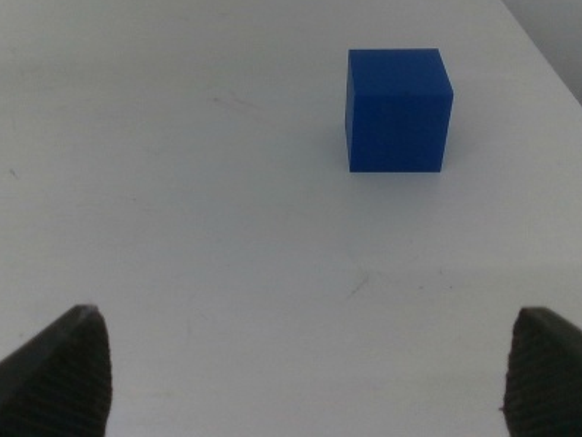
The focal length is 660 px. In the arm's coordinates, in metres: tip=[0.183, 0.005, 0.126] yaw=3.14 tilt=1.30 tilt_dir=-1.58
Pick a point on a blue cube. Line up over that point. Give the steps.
Blue cube: pixel (397, 108)
Where the gripper would land: below the image
Offset right in the image ≈ 0.057 m
Offset up in the image ≈ 0.221 m
Image right, in the arm's axes = (cos(yaw), sin(yaw)) = (cos(3.14), sin(3.14)) = (-1.000, 0.002)
Image up, in the arm's axes = (-sin(yaw), cos(yaw)) = (-0.002, -1.000)
Move = offset right · image right + offset up · image up = 0.057 · (-1.000, 0.002) + 0.221 · (-0.002, -1.000) = (-0.057, -0.221) m
Goal = tip + move = (0.183, 0.005) + (-0.057, -0.221) = (0.126, -0.216) m
Distance to move = √((-0.057)² + (-0.221)²) = 0.228 m
Already lined up (within 0.02 m)? 0.228 ≥ 0.02, so no
